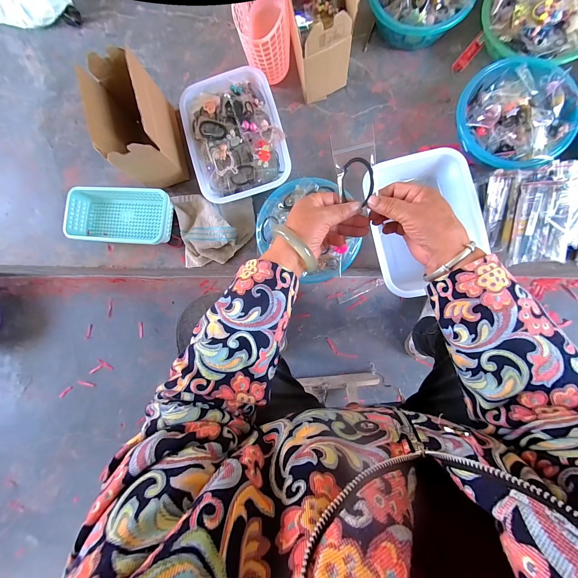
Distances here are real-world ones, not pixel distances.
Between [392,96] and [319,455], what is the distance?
0.770 meters

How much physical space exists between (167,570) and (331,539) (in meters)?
0.084

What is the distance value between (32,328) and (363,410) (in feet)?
3.671

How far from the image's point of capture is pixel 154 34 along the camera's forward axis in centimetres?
71.5

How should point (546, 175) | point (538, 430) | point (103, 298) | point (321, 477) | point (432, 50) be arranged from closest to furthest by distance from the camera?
point (321, 477)
point (538, 430)
point (546, 175)
point (432, 50)
point (103, 298)

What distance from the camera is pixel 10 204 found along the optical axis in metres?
0.736

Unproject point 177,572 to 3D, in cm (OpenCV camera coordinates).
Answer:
(-5.7, 14.4, 13.5)

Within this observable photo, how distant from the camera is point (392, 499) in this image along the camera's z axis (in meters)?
0.153

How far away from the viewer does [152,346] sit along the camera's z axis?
0.871 metres

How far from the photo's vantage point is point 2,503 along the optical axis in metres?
0.895

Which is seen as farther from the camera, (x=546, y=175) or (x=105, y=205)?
(x=105, y=205)

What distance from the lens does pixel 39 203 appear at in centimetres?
73.1

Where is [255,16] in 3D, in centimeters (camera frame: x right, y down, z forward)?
(-8.4, -68.2, 66.7)

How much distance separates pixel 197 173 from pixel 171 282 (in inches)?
15.54

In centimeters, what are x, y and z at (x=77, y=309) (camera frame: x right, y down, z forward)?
(-70.5, 6.7, 88.8)

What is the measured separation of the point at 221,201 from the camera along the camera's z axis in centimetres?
61.0

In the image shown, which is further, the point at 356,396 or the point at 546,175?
the point at 356,396

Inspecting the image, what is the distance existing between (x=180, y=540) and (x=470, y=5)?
0.960 metres

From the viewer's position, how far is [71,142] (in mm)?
714

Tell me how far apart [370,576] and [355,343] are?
70.0cm

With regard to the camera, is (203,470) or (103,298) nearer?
(203,470)

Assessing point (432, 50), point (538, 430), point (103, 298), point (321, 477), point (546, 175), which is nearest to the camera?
point (321, 477)

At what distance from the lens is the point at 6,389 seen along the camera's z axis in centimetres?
90.4
